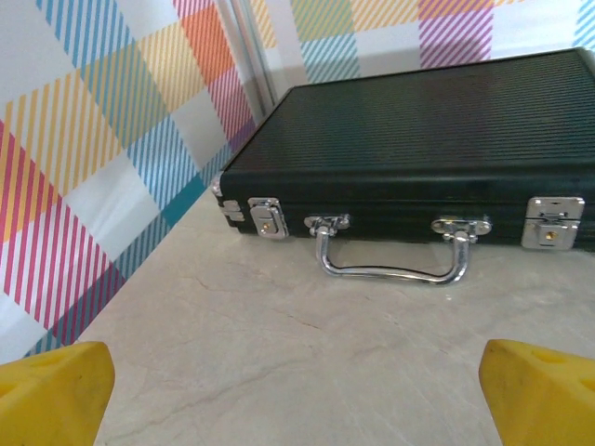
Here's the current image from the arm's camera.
<question>Work out whether point (224, 293) or point (473, 230) is the more distant one.</question>
<answer>Point (224, 293) lies farther out.</answer>
<question>please estimate depth for the black case at pixel (418, 139)</question>
<answer>Roughly 0.265 metres from the viewpoint.</answer>
<question>Please determine how far apart the chrome handle at pixel (390, 273) and point (18, 75) are.</question>
<answer>Estimated: 0.341 metres.</answer>
<question>Estimate the distance between the camera and point (18, 75).</question>
<answer>Somewhere near 0.303 metres.</answer>
